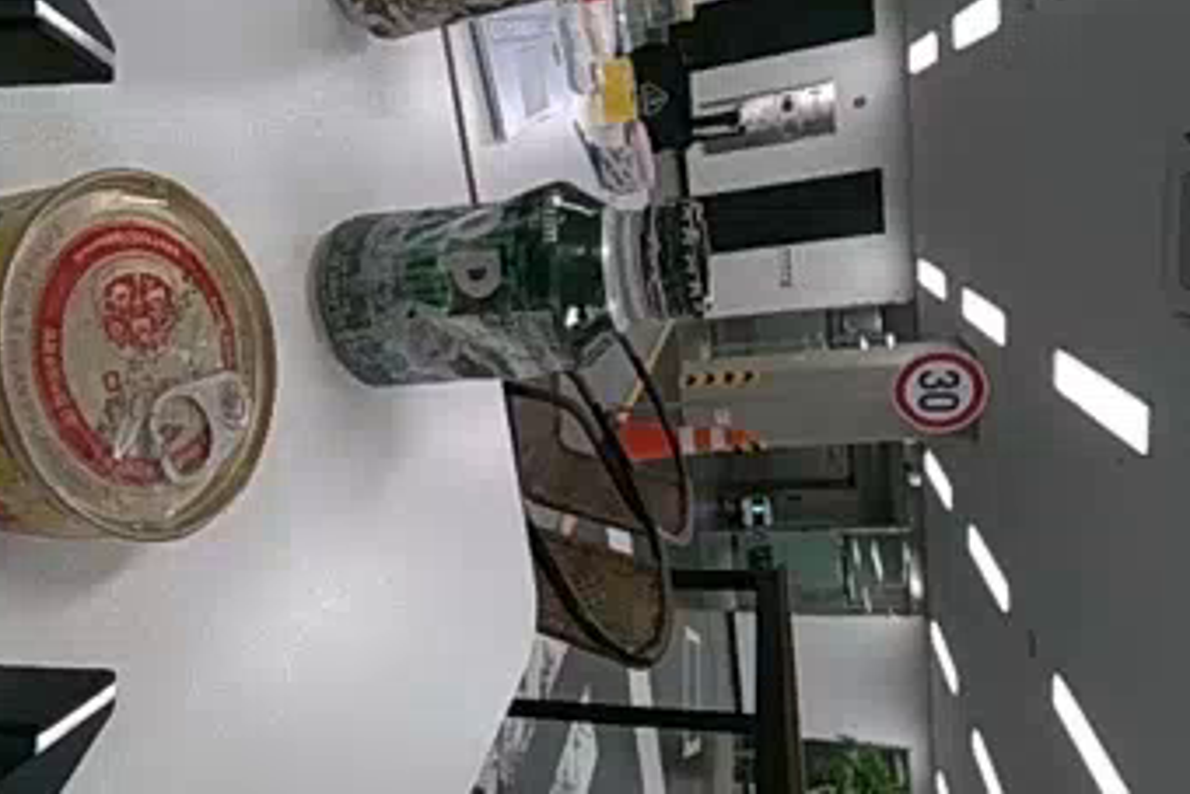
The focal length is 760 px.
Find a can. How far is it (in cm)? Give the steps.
Location: (78, 372)
Opposite edges: (77, 183), (77, 536)
Size in pixels = 536 - 183 = 353 px
Real size ≈ 6.7 cm
Distance = focal length · real size / size in pixels = 760 · 6.7 / 353 = 14.4 cm
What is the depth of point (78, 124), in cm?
17.9
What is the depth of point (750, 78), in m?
7.63
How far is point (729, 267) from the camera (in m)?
7.97
